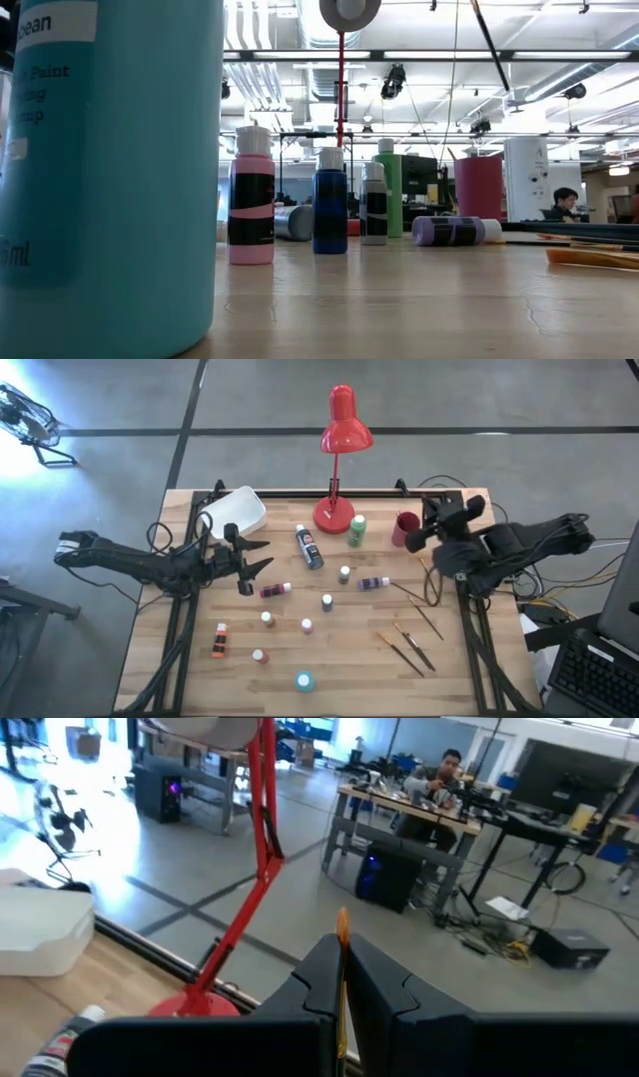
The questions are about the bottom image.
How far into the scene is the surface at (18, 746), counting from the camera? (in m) Depth: 3.75 m.
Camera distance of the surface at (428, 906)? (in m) I'd estimate 2.90 m.
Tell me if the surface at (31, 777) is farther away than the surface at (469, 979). yes
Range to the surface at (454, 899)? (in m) I'd estimate 3.11 m.
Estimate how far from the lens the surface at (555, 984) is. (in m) 2.34 m.
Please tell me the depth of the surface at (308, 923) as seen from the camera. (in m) I'd estimate 2.35 m.
